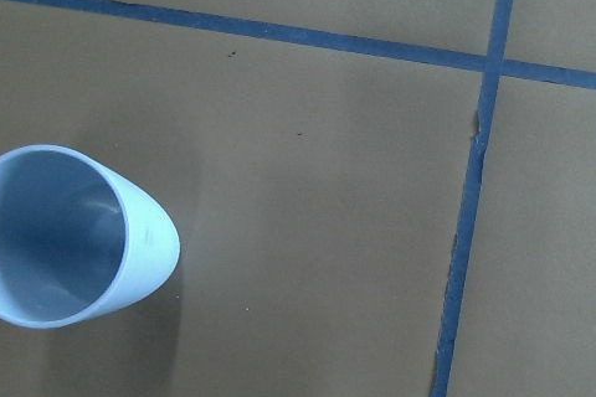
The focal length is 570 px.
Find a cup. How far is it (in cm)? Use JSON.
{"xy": [62, 242], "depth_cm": 32.6}
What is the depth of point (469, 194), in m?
0.35
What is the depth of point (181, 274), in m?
0.35
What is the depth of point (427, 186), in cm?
35.0
